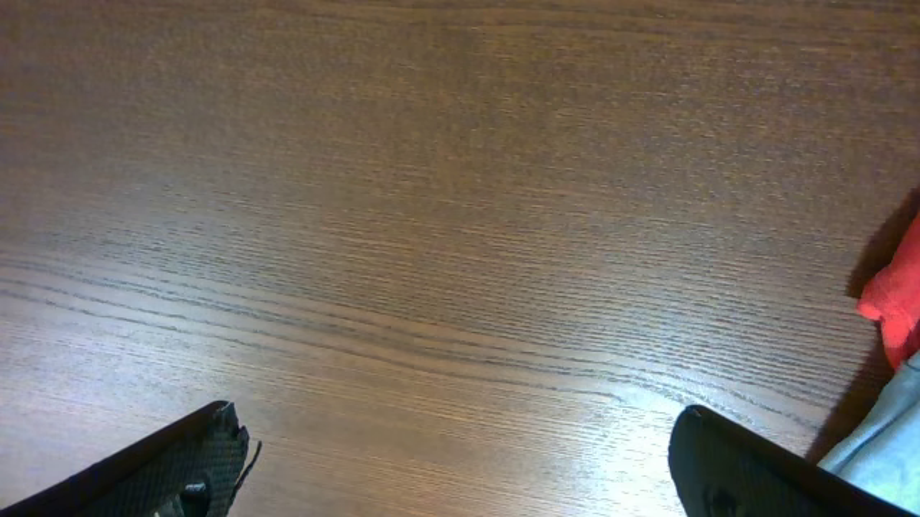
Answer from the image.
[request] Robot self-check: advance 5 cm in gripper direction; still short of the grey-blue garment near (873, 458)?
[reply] Yes
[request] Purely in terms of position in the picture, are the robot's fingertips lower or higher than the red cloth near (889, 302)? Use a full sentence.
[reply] In the picture, the robot's fingertips appear lower than the red cloth near (889, 302).
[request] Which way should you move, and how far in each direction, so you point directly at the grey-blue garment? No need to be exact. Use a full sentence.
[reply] Move 19 cm right and 10 cm down to align with the grey-blue garment.
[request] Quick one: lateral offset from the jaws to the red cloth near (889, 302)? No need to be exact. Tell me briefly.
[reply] 18 cm right to line up with the red cloth.
